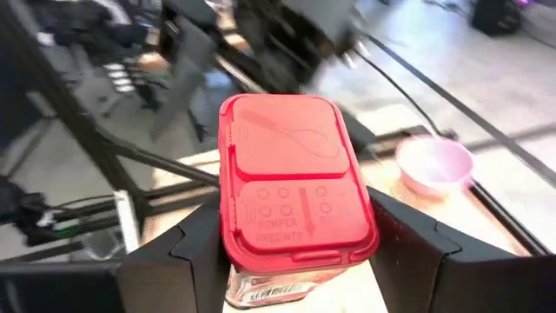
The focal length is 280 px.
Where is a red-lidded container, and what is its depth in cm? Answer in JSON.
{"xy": [300, 231], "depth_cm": 7.8}
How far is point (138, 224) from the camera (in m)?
0.664
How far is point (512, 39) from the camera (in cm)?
288.7
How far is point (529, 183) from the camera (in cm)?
157.9
